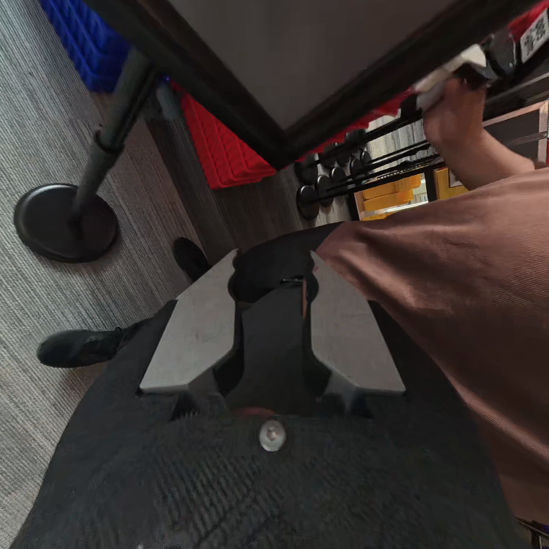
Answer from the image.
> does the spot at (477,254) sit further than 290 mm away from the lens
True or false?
False
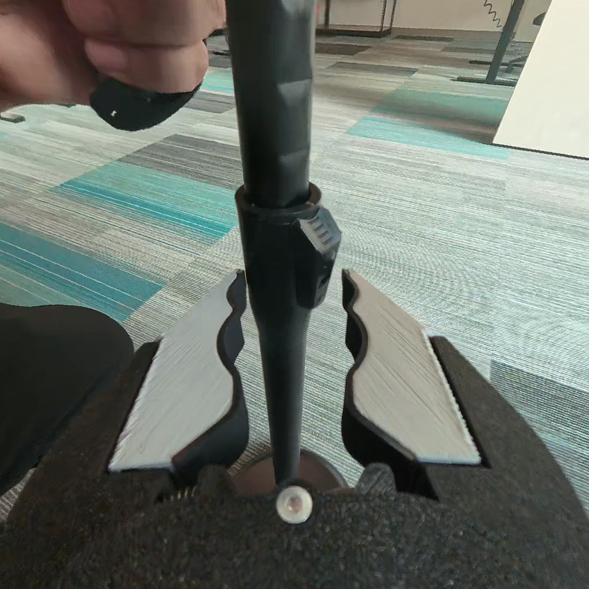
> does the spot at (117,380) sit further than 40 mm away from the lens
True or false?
True
